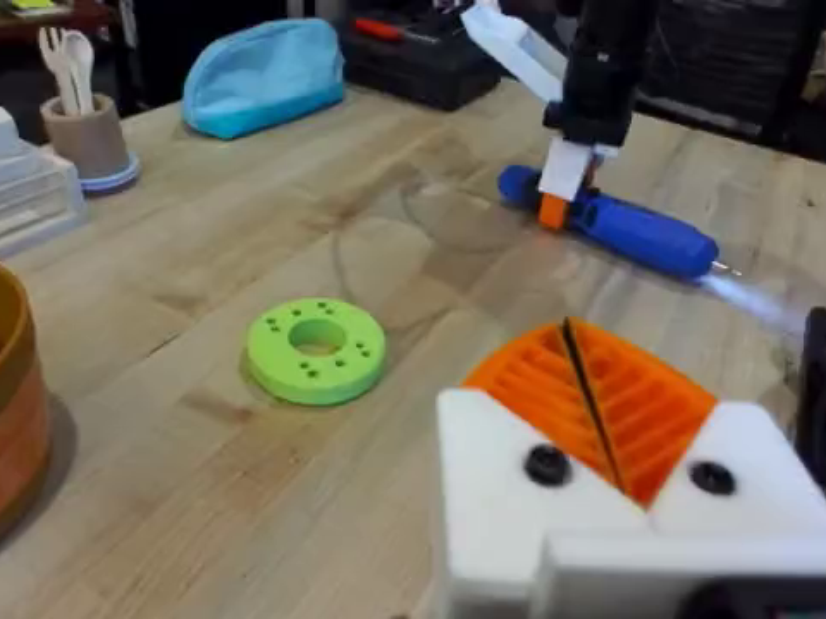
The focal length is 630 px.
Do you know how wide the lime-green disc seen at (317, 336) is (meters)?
From the image, the width of the lime-green disc seen at (317, 336) is estimated at 0.086 m.
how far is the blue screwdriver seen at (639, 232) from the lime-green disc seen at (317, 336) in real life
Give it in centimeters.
The actual distance between the lime-green disc seen at (317, 336) and the blue screwdriver seen at (639, 232) is close to 29.5 cm.
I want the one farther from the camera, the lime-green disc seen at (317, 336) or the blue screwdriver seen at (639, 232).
Measured from the camera, the farther of the lime-green disc seen at (317, 336) and the blue screwdriver seen at (639, 232) is the blue screwdriver.
